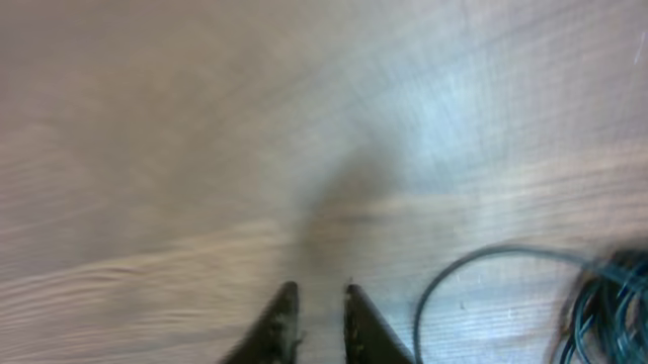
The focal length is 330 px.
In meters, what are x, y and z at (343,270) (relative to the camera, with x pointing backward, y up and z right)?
(-0.233, -0.062, 0.013)

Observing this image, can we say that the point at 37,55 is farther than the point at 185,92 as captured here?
Yes

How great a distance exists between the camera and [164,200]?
0.255m

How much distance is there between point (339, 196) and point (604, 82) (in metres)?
0.177

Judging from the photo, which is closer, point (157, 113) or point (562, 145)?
point (562, 145)

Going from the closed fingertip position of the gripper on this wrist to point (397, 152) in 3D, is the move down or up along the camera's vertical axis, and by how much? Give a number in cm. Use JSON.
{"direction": "up", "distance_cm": 5.4}

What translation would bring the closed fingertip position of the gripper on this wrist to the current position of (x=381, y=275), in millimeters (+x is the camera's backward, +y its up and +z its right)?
(-134, -31, 40)

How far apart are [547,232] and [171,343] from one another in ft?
0.942

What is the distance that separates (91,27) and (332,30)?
194 millimetres

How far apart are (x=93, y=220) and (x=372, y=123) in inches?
9.34

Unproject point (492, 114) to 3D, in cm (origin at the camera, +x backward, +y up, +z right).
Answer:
(-21.0, 4.4, 10.7)

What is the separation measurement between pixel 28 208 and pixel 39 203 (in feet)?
0.041

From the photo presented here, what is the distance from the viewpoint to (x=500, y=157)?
21.0 cm

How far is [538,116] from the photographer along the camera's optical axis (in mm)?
205

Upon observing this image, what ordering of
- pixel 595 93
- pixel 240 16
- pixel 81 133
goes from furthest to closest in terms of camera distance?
pixel 81 133, pixel 240 16, pixel 595 93

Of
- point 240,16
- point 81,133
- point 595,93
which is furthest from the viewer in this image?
point 81,133

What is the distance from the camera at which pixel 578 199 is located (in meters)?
0.204

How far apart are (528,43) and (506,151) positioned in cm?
6.8

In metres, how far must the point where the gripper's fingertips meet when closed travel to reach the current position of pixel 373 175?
0.140

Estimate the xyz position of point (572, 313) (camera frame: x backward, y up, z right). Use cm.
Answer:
(-20.8, -8.4, 15.9)

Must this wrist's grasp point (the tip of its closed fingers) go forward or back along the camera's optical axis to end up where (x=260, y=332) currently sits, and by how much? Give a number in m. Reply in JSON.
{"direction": "back", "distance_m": 0.032}

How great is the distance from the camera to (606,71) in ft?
0.646

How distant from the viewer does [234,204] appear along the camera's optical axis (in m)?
0.245

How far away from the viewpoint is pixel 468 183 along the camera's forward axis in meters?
0.215

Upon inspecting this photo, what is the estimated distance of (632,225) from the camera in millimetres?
199

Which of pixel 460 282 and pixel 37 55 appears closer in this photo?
pixel 460 282

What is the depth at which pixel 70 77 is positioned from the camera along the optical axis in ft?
0.866
